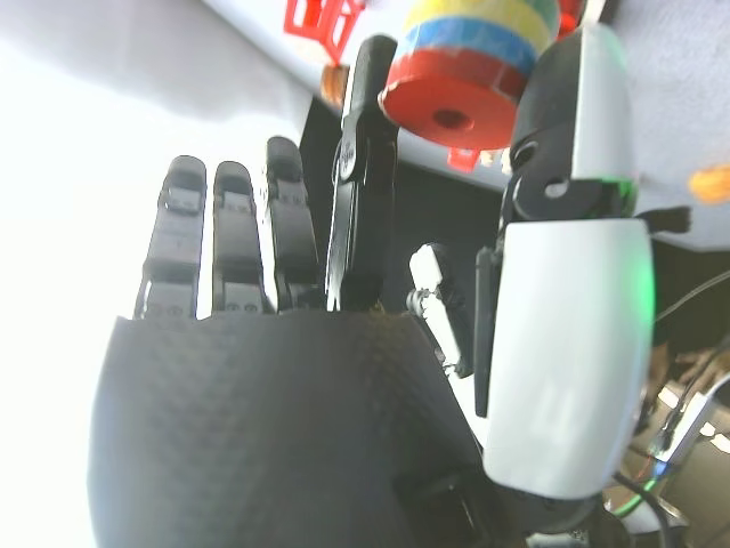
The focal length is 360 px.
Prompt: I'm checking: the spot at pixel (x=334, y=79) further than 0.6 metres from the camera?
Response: No.

